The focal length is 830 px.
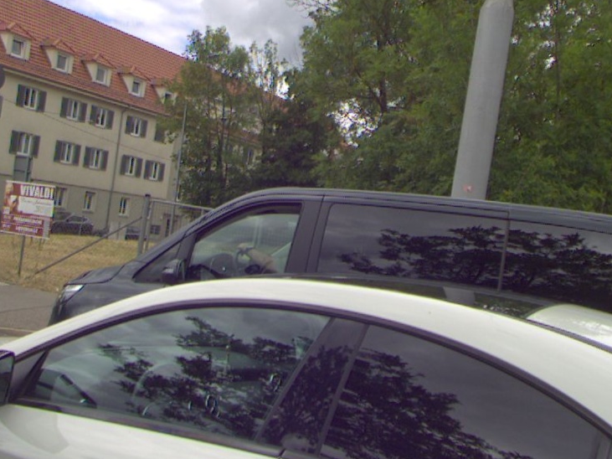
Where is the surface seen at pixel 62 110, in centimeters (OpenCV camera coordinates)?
(-1629, -763, 5449)

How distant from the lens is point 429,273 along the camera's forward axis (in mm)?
2474

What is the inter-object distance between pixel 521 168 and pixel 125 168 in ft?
173

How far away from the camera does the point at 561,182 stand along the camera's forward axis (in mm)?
11199

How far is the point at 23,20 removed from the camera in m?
54.2

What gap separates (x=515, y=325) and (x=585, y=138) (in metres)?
10.9

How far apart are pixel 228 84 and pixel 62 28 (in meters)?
20.7

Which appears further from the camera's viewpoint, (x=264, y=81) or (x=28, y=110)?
(x=28, y=110)

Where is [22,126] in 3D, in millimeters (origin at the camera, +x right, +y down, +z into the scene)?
(-18022, -6296, 51554)

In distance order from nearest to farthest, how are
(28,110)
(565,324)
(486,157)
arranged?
(565,324) < (486,157) < (28,110)

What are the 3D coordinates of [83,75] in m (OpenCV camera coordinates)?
(-15.56, -10.27, 56.80)

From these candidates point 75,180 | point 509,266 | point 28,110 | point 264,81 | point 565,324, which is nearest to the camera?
point 565,324

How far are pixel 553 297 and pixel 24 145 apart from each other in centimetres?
5357

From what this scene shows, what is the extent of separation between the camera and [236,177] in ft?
150

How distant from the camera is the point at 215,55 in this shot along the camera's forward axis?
43759 mm

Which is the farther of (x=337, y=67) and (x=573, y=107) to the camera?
(x=337, y=67)

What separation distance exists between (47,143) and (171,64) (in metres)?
18.8

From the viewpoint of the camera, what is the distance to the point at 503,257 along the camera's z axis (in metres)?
4.43

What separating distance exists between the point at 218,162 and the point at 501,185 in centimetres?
3533

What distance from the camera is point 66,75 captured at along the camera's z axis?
55.0m

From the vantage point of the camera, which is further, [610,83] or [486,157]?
[610,83]

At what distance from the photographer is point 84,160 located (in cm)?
5683

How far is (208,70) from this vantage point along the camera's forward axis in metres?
43.9
